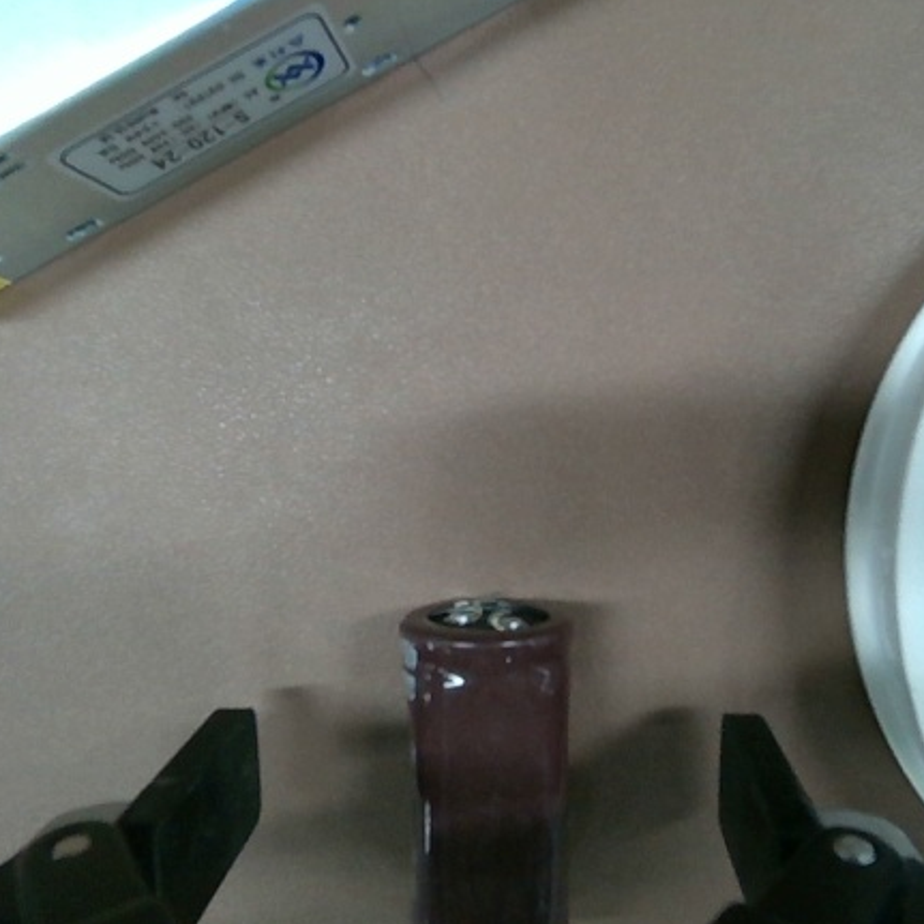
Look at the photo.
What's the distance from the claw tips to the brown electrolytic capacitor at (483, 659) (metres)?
0.045 m
